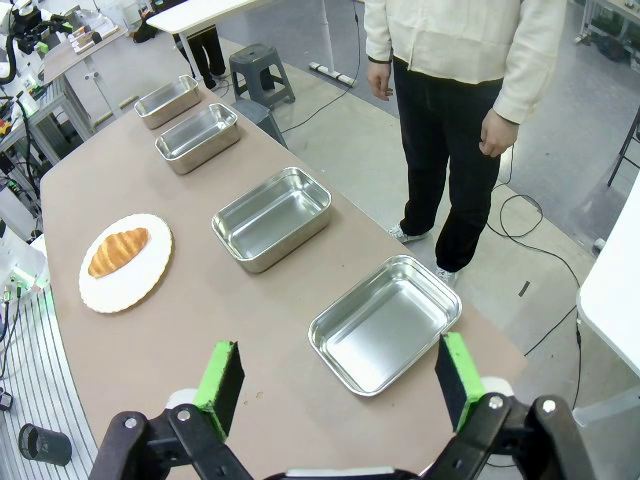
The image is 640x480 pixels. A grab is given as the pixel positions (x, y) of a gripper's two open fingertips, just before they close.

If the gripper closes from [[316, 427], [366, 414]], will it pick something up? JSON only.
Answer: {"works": false, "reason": "misses"}

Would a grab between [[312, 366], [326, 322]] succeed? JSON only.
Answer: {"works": false, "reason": "finger_hits_object"}

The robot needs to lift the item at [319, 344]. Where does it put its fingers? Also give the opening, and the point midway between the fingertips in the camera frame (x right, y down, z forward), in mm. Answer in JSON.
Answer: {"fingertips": [[409, 341], [436, 367]], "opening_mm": 52, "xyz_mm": [135, 141, 450]}

